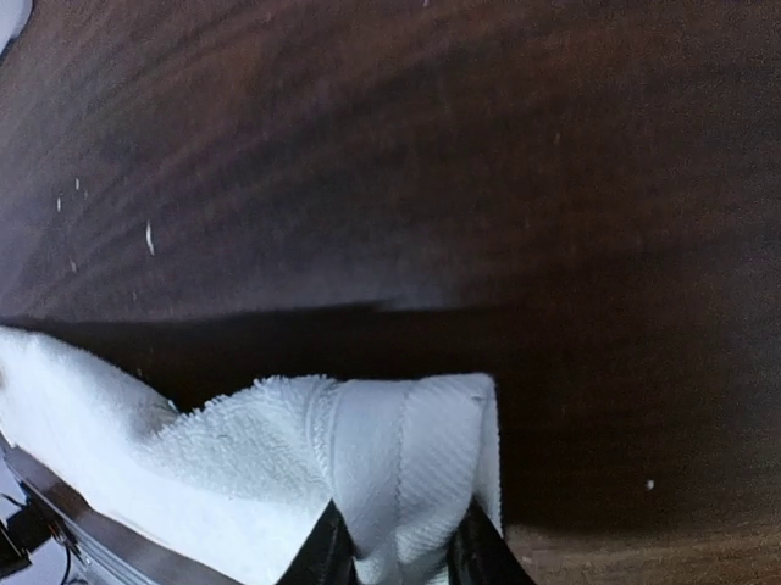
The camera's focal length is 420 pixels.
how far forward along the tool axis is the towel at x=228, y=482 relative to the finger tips About 1.4 centimeters.
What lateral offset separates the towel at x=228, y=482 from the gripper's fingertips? From here, 5.2 centimeters to the left.
